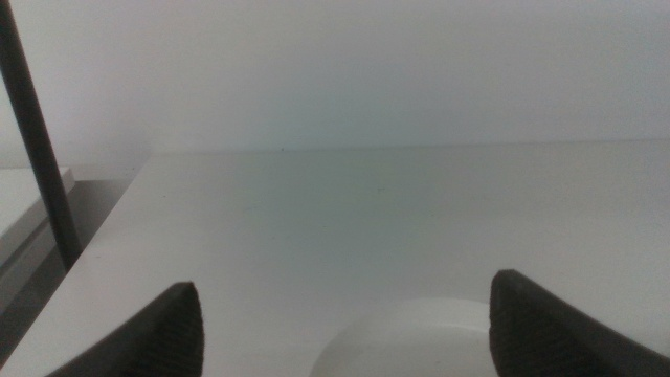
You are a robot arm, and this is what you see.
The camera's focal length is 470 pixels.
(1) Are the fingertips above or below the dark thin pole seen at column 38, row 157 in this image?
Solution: below
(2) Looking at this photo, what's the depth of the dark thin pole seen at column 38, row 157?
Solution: 0.420 m
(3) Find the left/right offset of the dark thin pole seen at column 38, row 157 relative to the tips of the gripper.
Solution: 0.265 m left
